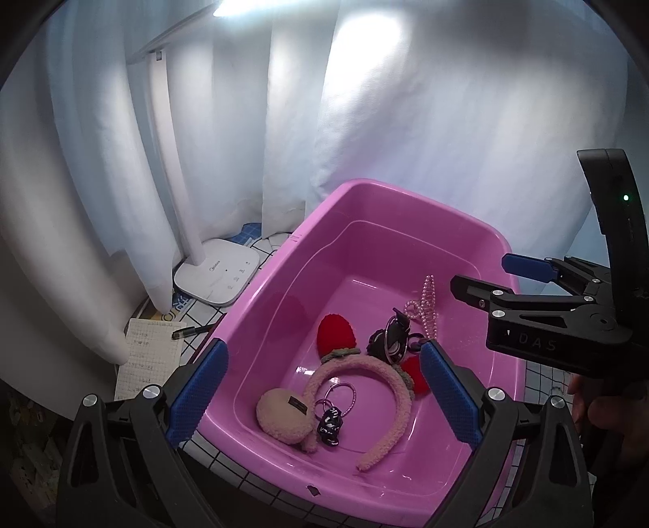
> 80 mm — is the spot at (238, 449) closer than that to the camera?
no
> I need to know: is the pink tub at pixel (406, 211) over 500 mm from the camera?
no
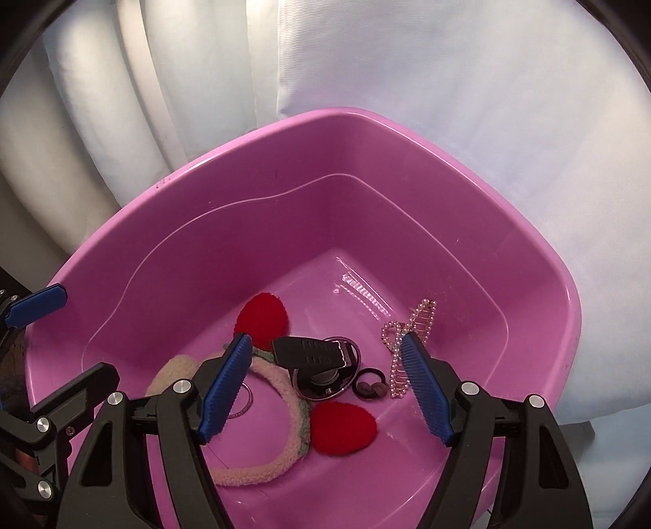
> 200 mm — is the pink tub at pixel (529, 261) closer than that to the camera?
yes
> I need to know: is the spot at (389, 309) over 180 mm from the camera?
yes
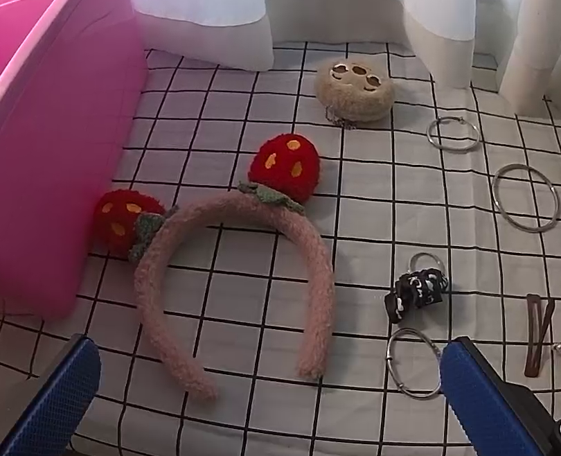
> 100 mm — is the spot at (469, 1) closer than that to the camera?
no
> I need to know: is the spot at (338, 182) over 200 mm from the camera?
yes
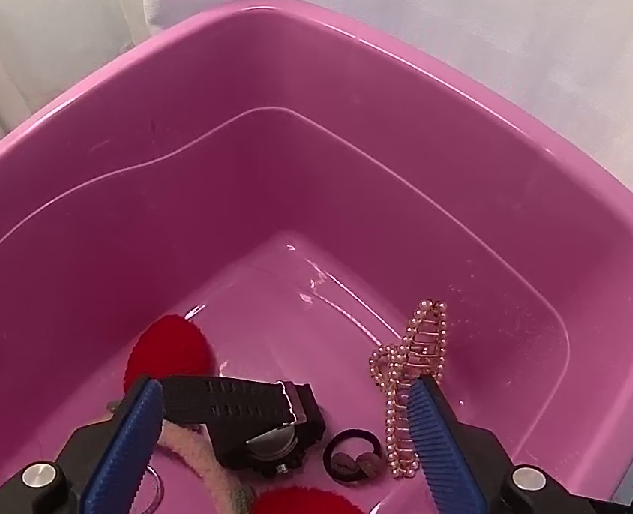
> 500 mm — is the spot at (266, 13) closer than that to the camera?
yes
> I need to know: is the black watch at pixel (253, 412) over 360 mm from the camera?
no
